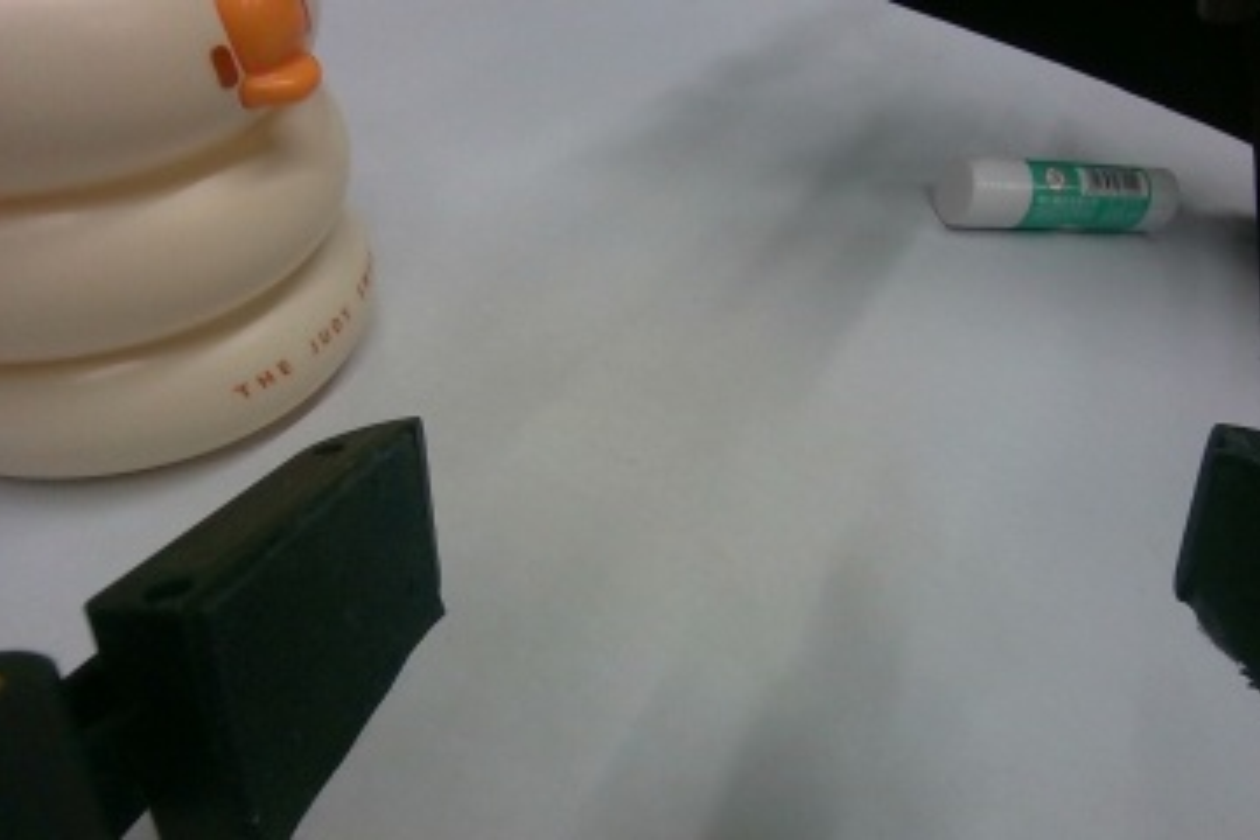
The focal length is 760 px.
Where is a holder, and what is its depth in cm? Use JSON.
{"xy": [148, 264], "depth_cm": 12.6}
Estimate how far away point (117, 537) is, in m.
0.151
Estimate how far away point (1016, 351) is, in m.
0.247
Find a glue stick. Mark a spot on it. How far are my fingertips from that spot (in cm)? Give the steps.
Where the fingertips would meet: at (799, 471), depth ≈ 11.4 cm
Glue stick: at (1051, 194), depth ≈ 28.1 cm
Ahead = object depth - fingertip depth = 28.1 - 11.4 = 16.7 cm
Right of the fingertips ≈ 10.8 cm
Down from the fingertips ≈ -9.2 cm
Straight-line distance = √(ahead² + right² + down²) = √(16.7² + 10.8² + (-9.2)²) = 21.9 cm
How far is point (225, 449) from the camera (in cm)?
16.8
